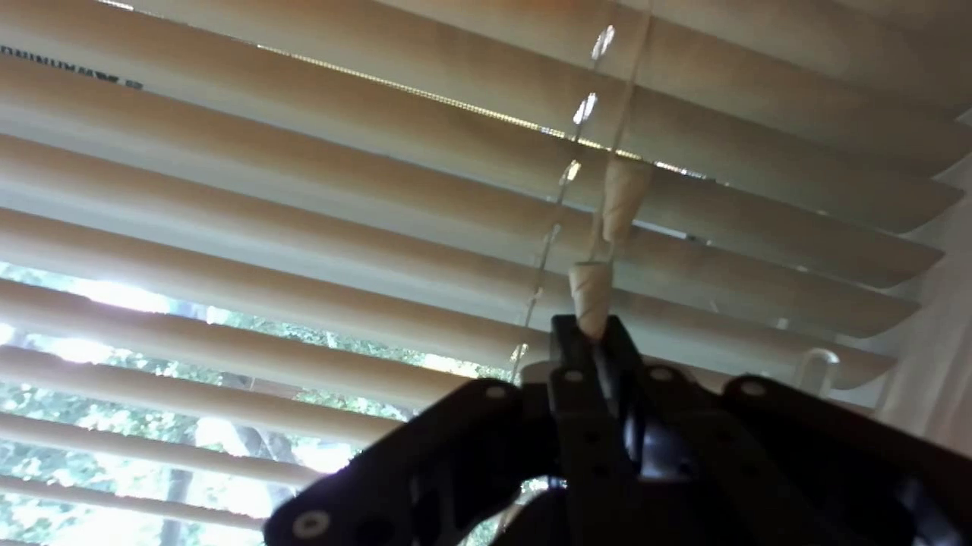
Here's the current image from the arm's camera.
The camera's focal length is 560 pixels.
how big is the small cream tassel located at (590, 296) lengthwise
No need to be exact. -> about 0.02m
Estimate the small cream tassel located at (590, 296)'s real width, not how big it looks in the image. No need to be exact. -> about 0.01m
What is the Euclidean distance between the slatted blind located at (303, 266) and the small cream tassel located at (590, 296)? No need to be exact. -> about 0.09m
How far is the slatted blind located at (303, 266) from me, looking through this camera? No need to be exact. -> about 0.17m
